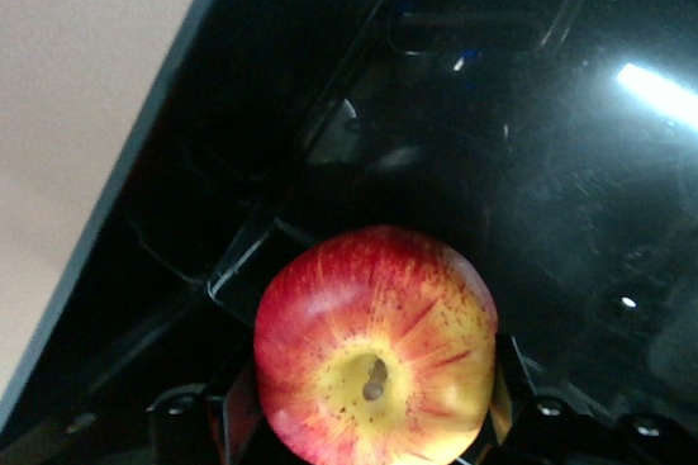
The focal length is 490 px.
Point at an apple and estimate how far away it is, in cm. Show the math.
Pixel: (378, 322)
Edges: (255, 354), (494, 354)
Apparent span = 494 − 255 = 239 px
Actual span ≈ 6.7 cm
Distance from the camera = focal length × actual span / apparent span = 490 × 6.7 / 239 = 13.7 cm
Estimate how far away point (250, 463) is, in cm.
19.4
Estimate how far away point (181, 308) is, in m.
0.201
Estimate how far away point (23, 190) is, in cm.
22.4
